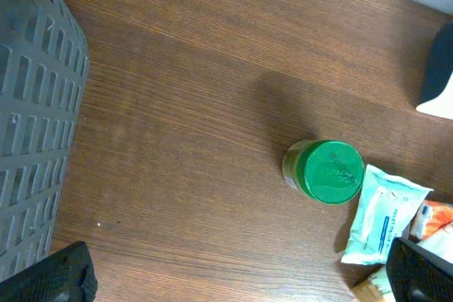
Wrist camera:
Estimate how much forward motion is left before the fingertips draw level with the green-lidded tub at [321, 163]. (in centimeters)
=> Roughly 19.2 centimeters.
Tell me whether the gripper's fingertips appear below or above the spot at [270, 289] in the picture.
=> In the picture, the gripper's fingertips are above the spot at [270, 289].
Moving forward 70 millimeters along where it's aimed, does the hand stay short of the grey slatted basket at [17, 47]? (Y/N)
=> Y
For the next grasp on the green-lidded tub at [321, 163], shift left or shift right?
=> Right, as far as I can tell.
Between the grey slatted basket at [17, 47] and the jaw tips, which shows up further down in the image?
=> In the image, the jaw tips appear further down.
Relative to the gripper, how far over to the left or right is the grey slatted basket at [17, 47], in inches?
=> For the grey slatted basket at [17, 47]: 5.3 inches left.
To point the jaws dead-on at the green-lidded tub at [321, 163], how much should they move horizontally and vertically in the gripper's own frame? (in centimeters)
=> The in-plane displacement from the gripper axis to the green-lidded tub at [321, 163] amounts to 8.0 centimeters right and 7.1 centimeters down.
